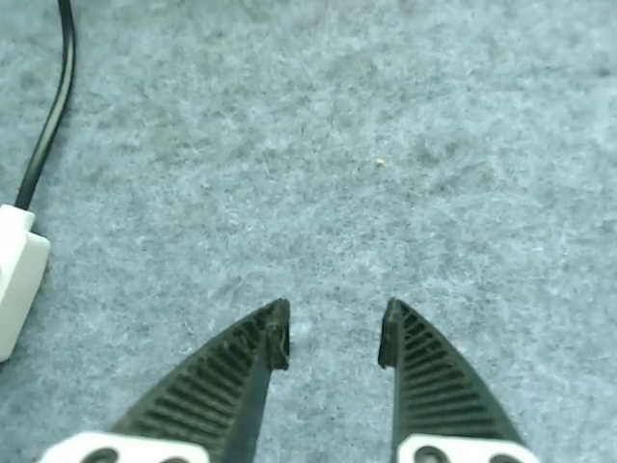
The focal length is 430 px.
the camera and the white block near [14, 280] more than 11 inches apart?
No
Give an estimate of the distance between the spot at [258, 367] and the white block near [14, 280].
4.2 inches
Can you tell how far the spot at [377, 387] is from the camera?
6.3 inches
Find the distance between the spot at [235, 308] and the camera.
6.5 inches
